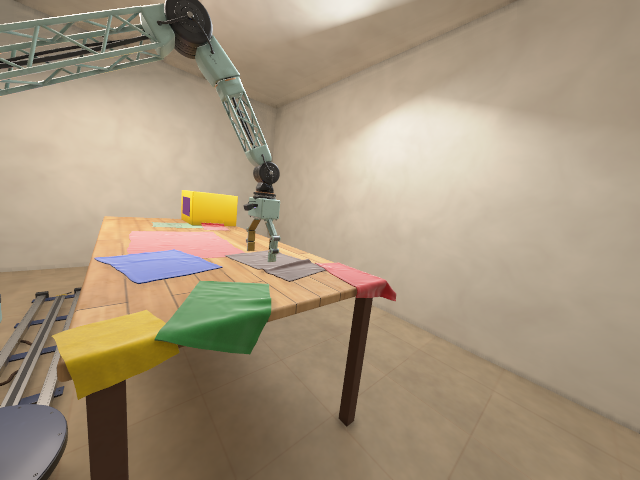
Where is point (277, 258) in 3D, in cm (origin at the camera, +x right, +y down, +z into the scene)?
(-22.7, 9.9, 121.5)

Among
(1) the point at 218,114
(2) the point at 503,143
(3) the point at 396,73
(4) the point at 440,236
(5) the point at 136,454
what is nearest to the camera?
(5) the point at 136,454

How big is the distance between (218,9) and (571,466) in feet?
12.53

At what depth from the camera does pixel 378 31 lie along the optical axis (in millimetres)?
2041

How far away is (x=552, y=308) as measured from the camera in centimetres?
152.5

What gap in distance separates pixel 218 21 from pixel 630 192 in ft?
10.98

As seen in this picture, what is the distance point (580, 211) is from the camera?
142.3cm

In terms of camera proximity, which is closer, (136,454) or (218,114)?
(136,454)

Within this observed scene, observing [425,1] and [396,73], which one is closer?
[425,1]

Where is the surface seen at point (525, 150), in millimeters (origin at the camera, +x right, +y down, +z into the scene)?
(1452, -632, 1607)

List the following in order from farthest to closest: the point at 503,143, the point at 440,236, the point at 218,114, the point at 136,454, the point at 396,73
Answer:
the point at 218,114
the point at 396,73
the point at 440,236
the point at 503,143
the point at 136,454

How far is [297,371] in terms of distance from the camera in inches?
57.64

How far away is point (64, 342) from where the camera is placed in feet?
1.43

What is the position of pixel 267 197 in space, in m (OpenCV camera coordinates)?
(-0.203, -0.165, 0.881)

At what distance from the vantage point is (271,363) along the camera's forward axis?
1510mm

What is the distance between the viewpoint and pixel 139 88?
283.3 cm

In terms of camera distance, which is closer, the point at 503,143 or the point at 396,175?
the point at 503,143

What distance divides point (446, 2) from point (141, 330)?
2661 mm

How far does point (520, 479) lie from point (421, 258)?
1472mm

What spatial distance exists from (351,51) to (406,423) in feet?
10.24

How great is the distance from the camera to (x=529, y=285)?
1.61 meters

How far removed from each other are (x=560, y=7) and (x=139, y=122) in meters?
4.10

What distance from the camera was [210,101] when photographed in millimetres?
3360
